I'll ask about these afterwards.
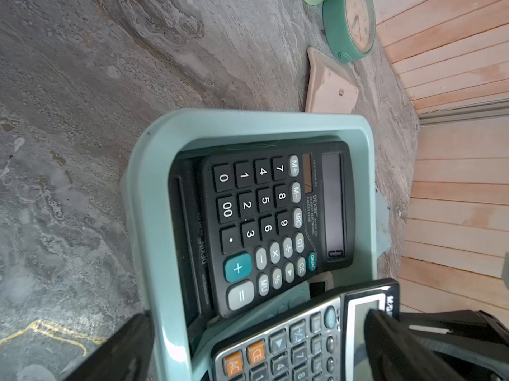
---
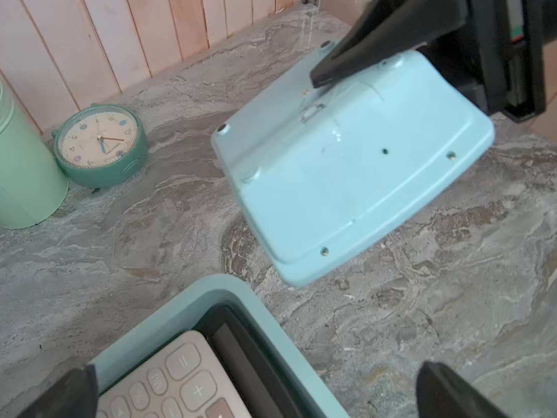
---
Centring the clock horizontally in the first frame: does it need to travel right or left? Left.
